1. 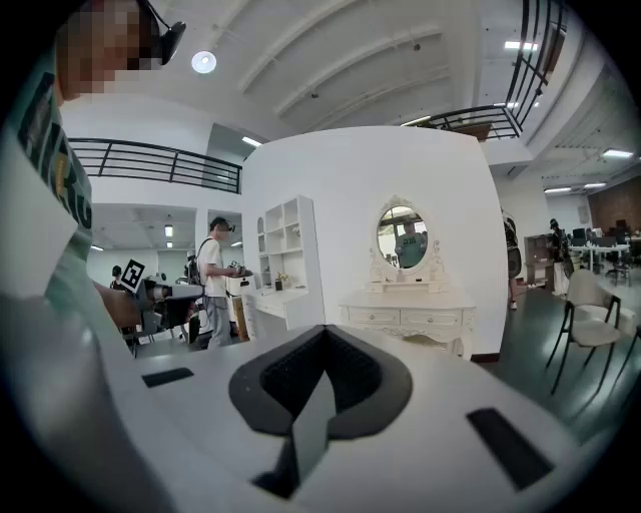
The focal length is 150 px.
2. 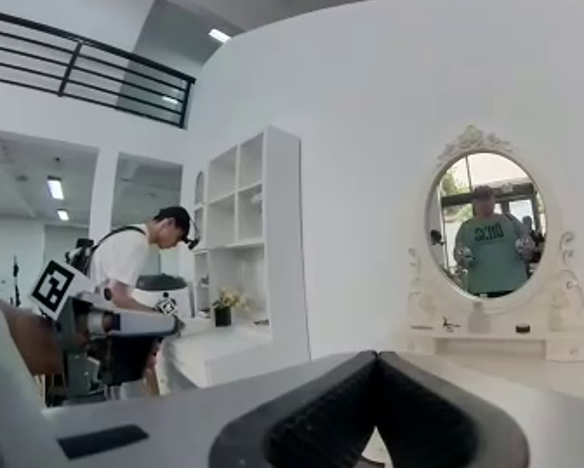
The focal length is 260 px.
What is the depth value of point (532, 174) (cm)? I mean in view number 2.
~63cm
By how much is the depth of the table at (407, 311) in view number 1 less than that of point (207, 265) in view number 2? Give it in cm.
98cm
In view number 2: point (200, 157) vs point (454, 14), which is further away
point (200, 157)
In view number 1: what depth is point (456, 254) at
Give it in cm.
~98cm
